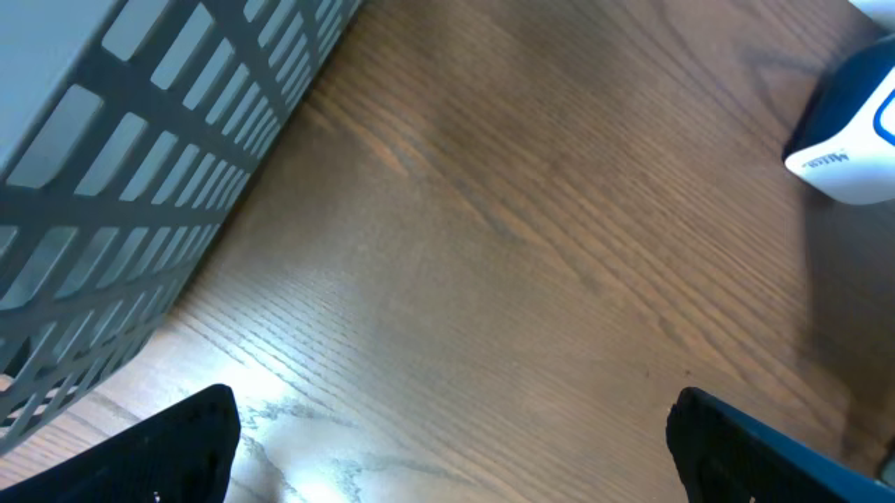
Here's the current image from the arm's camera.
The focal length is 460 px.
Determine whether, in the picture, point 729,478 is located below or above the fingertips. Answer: Below
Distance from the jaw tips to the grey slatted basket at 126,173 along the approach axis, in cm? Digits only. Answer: 6.8
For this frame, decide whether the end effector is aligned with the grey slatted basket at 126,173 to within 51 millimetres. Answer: No
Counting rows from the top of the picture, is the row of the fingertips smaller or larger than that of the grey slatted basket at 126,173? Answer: Larger
